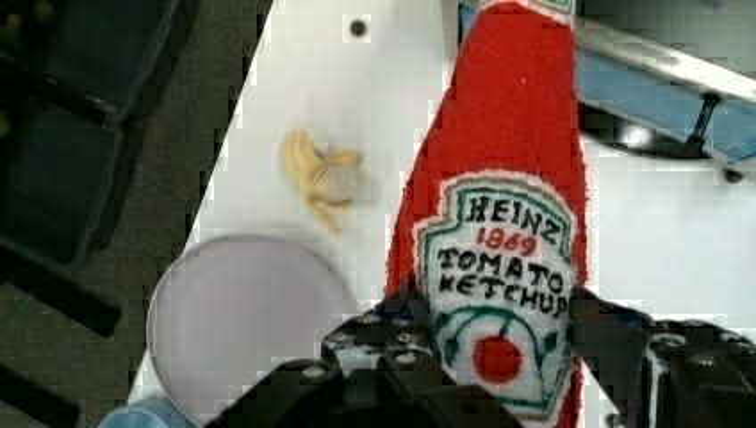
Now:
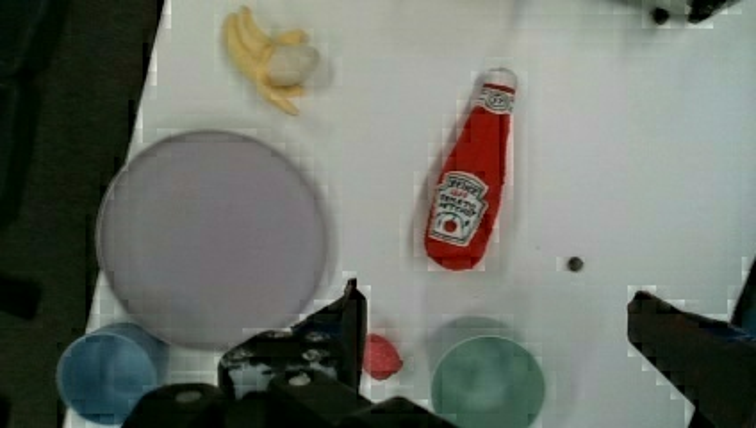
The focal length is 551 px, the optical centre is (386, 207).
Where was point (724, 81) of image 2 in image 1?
out of view
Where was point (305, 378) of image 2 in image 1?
on the gripper
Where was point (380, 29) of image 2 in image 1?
out of view
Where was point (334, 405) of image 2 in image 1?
on the gripper
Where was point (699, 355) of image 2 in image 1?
on the gripper
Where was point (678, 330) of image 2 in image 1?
on the gripper
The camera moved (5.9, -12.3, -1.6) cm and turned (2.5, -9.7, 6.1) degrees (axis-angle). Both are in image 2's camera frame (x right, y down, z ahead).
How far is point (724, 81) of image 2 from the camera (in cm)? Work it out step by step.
Match in image 1: out of view, so can't triangulate
Estimated depth ≈ 53.6 cm
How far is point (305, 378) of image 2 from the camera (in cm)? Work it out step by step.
Match in image 1: it moves with the camera, so can't triangulate
Estimated depth ≈ 10.2 cm
